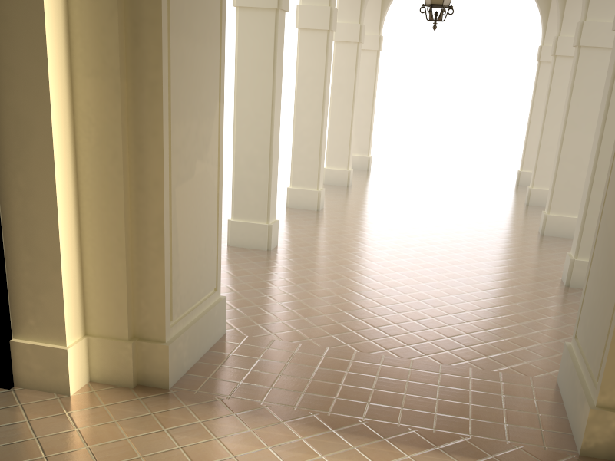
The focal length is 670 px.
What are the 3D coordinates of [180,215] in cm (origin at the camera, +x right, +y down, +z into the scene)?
(-110, -13, 593)

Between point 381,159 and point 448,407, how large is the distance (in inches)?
783

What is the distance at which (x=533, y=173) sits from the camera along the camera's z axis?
1727 cm

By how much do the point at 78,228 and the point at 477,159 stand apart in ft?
78.3

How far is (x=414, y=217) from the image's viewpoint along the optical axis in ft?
48.0

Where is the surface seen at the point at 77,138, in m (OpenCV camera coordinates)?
(-1.81, -0.71, 5.52)

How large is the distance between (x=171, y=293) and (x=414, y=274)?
199 inches

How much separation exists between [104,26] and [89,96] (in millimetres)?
523

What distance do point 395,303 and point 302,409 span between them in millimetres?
3343

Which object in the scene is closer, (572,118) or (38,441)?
(38,441)

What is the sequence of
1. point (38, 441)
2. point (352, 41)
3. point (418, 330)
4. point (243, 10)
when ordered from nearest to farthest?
point (38, 441), point (418, 330), point (243, 10), point (352, 41)

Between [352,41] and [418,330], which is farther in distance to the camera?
[352,41]

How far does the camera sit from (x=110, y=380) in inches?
231

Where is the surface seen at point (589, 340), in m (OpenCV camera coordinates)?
(2.44, 0.94, 5.69)

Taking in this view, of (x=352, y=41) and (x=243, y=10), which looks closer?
(x=243, y=10)

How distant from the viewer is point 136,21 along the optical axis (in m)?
5.33

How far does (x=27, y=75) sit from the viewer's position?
5.17 meters

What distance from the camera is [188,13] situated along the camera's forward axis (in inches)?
226

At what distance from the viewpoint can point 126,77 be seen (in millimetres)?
5432

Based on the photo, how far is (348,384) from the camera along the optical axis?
6.18 m

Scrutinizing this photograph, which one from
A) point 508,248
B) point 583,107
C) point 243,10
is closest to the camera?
point 243,10

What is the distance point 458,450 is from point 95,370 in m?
3.21

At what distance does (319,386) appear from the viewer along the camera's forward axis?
6.11 m
